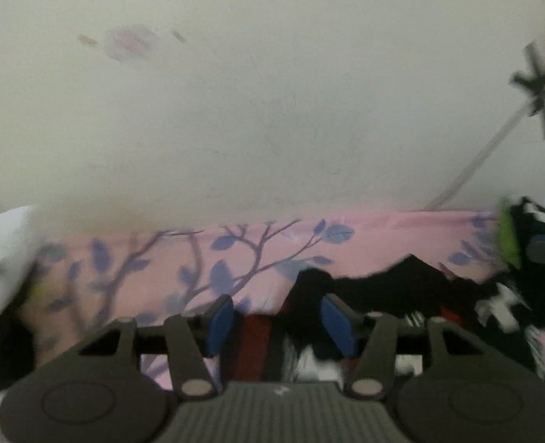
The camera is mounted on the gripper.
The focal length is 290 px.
> What's the depth to the spot at (493, 75)?
A. 13.7 cm B. 39.8 cm C. 23.4 cm D. 67.9 cm
C
> What's the depth to the spot at (135, 122)?
A. 23.2 cm B. 10.9 cm
A
> What's the depth to the spot at (227, 269)?
A. 41.9 cm B. 13.5 cm C. 19.7 cm D. 28.7 cm
D
> What's the depth to the spot at (287, 57)?
A. 12.5 cm B. 22.0 cm C. 38.6 cm
B
> What's the depth to the spot at (229, 293)?
A. 26.4 cm B. 17.0 cm
A
> What's the depth to the spot at (162, 143)?
A. 3.6 cm B. 25.3 cm C. 6.9 cm D. 13.2 cm
B
> What's the z-distance of the spot at (447, 208) from the camera?
A. 8.0 cm B. 37.7 cm C. 22.5 cm D. 13.4 cm
B
